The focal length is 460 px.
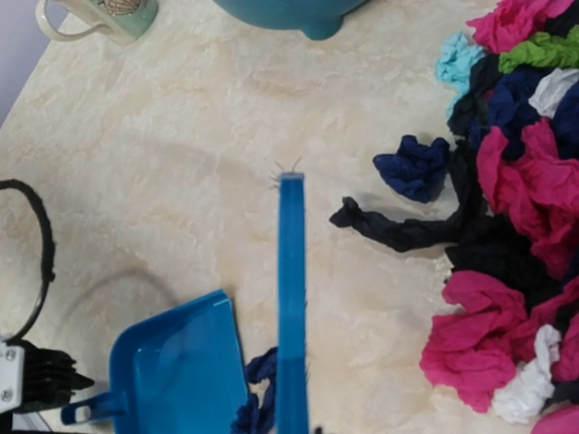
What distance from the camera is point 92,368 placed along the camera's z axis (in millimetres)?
390

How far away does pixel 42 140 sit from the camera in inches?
22.45

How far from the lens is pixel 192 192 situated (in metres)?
0.401

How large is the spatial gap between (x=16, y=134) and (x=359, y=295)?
575mm

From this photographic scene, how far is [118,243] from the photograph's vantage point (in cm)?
42.6

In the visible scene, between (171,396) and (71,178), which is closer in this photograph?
(171,396)

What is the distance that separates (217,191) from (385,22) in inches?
7.91

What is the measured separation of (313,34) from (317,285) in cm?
21.7

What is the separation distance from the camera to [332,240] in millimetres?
321

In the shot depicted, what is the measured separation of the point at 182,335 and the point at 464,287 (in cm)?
22.0

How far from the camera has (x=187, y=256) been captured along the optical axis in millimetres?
379

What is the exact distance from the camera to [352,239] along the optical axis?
0.314 metres

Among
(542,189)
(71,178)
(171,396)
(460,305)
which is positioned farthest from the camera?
(71,178)

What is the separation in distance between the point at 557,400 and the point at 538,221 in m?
0.095

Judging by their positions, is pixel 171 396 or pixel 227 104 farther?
pixel 227 104

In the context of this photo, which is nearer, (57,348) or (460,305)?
(460,305)

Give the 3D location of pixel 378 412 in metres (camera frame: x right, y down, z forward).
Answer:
(0.057, 0.119, 0.266)

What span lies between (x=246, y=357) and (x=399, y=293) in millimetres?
118

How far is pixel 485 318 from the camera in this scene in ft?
0.769

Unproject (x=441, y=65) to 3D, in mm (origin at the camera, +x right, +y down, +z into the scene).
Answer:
(111, -108, 309)

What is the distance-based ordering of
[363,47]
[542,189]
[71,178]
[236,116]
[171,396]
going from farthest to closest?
[71,178], [236,116], [363,47], [171,396], [542,189]

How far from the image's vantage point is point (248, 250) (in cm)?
35.2

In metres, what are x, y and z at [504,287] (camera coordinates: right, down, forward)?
(0.116, 0.037, 0.228)
